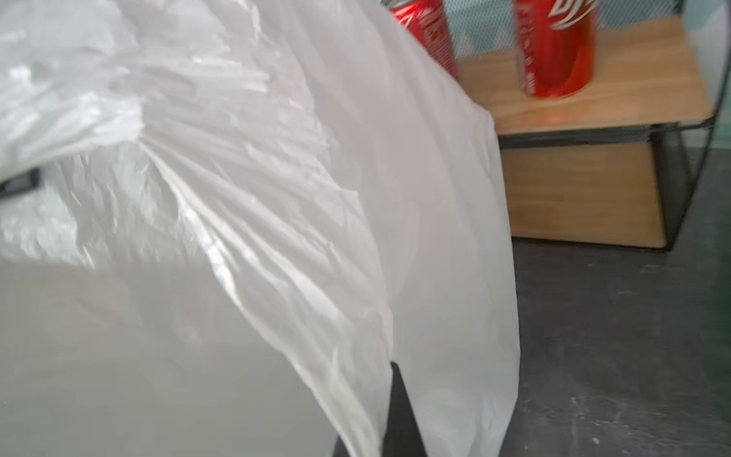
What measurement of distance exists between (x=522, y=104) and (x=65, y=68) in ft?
1.103

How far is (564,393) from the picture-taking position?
12.18 inches

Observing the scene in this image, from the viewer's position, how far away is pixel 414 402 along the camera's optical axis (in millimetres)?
166

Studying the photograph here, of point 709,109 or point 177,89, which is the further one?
point 709,109

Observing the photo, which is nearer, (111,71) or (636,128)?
(111,71)

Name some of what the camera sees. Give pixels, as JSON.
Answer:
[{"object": "wire-and-wood rack", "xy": [578, 173]}]

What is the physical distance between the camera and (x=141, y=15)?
0.231ft

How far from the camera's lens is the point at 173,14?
0.072 meters

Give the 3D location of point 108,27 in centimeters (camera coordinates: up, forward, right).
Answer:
(4.1, 7.0, -5.5)

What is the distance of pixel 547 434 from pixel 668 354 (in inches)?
5.13

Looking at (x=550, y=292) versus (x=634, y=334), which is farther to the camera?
(x=550, y=292)

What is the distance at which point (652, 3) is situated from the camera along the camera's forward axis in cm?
33.8

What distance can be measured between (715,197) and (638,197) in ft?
0.246

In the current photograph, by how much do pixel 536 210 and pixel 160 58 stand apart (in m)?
0.437

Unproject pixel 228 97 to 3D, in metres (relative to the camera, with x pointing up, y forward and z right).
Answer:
(0.028, 0.074, -0.031)

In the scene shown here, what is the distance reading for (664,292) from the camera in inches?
12.57

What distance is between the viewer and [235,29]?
0.075 m

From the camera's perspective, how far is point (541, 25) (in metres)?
0.246
